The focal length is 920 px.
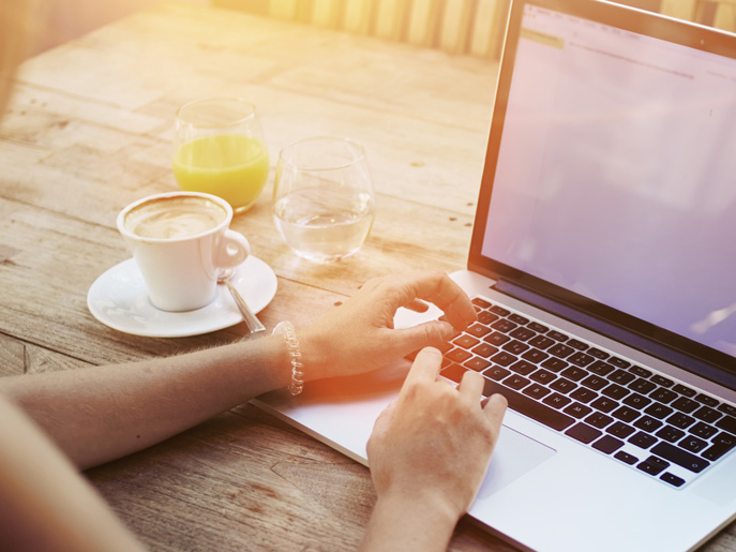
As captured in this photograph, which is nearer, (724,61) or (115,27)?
(724,61)

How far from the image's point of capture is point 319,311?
3.24 ft

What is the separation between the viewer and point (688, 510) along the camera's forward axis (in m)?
0.69

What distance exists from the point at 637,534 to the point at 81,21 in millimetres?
3810

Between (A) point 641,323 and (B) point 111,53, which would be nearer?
(A) point 641,323

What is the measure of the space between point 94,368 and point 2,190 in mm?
518

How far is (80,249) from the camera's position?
111 centimetres

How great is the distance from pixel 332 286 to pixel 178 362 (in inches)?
9.8

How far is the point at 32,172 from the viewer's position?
4.25 feet

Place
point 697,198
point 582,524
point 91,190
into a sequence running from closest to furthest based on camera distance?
point 582,524 < point 697,198 < point 91,190

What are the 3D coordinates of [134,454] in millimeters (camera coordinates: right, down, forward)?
(-202, 155, 796)

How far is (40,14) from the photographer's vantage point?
529mm

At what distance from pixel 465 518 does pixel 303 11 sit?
1378mm

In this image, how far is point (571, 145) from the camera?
2.98 ft

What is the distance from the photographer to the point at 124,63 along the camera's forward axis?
5.35ft

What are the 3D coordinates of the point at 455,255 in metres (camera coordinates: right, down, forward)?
(0.11, -0.02, 1.09)

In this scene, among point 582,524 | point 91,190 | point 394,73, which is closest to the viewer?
point 582,524

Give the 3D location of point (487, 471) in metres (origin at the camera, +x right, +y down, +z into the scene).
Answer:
(0.10, 0.16, 0.74)

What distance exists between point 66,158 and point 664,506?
38.6 inches

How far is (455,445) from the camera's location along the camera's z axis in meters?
0.74

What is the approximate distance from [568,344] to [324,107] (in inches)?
27.7

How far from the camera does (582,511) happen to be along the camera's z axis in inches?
27.3

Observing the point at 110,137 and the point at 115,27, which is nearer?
the point at 110,137
